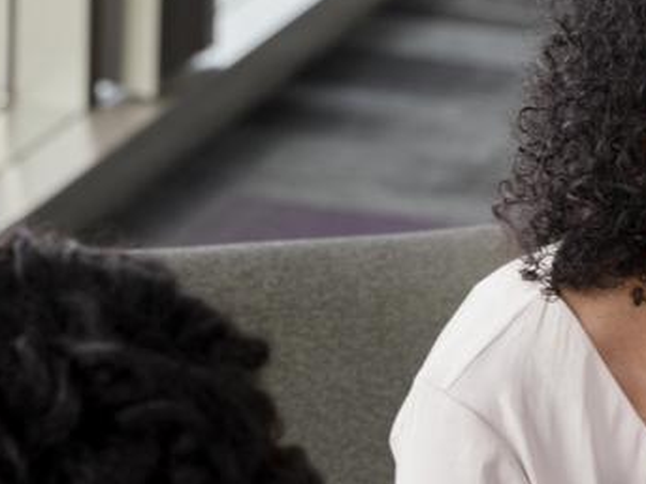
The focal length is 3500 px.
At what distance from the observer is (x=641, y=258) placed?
6.21 ft

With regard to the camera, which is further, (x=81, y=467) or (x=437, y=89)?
(x=437, y=89)

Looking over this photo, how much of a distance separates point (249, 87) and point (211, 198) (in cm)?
40

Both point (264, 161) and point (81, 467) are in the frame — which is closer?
point (81, 467)

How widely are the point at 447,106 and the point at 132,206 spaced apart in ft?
2.33

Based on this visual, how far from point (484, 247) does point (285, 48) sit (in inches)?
117

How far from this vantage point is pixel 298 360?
6.80 feet

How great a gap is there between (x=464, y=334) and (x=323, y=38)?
11.2ft

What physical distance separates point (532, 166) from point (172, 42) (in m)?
2.72

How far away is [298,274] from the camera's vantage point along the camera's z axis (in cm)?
207

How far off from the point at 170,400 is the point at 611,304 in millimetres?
754

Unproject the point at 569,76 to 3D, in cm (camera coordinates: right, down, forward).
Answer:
(13, -9, 191)

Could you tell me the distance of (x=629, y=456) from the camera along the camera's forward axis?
1.86 meters

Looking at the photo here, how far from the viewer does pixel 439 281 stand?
2.11m

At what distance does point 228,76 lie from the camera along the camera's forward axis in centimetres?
482

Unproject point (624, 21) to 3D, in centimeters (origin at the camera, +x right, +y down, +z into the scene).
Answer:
(16, -12, 187)

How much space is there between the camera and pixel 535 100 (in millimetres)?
1937

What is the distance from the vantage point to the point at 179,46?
466cm

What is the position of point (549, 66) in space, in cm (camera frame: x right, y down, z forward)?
(12, -10, 193)

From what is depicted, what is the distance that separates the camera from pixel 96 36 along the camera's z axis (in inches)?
178
